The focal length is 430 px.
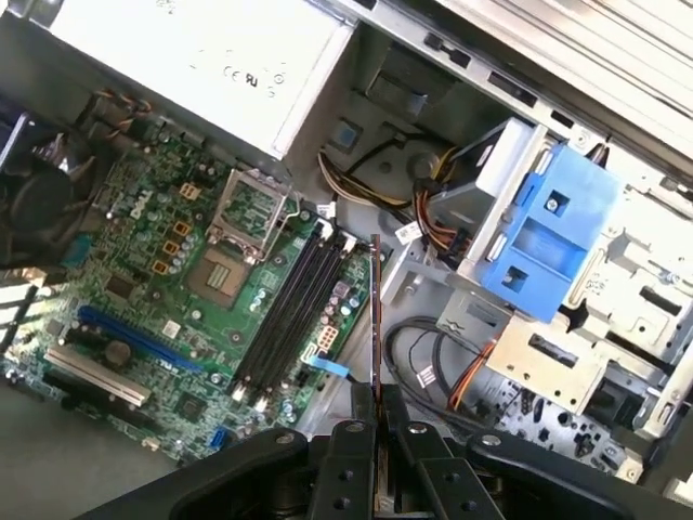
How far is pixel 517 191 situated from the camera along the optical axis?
220mm

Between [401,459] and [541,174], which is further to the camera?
[541,174]

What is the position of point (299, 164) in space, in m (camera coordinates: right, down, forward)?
(-0.031, -0.065, 0.277)

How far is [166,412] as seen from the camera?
0.365m

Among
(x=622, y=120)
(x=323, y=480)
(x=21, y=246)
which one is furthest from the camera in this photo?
(x=21, y=246)

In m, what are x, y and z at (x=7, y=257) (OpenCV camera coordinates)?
(-0.201, -0.005, 0.249)

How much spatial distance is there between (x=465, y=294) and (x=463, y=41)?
0.182 m

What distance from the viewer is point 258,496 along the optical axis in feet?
0.329

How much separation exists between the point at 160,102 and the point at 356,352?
250mm

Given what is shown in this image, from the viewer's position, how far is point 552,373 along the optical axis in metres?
0.227

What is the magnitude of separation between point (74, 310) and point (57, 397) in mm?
76

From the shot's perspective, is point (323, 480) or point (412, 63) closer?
point (323, 480)

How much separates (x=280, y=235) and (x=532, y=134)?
211mm

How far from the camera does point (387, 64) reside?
0.709 feet

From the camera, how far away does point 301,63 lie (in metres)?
0.214

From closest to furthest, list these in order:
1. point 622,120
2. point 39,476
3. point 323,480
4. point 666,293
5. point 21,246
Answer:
1. point 323,480
2. point 622,120
3. point 666,293
4. point 21,246
5. point 39,476

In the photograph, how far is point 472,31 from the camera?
0.202 metres

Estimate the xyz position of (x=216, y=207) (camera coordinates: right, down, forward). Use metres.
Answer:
(-0.110, -0.048, 0.356)

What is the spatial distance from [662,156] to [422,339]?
0.231m

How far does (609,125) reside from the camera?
20.9 centimetres

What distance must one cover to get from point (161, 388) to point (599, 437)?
0.329 m

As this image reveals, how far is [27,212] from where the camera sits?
24.8 centimetres

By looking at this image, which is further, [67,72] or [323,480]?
[67,72]
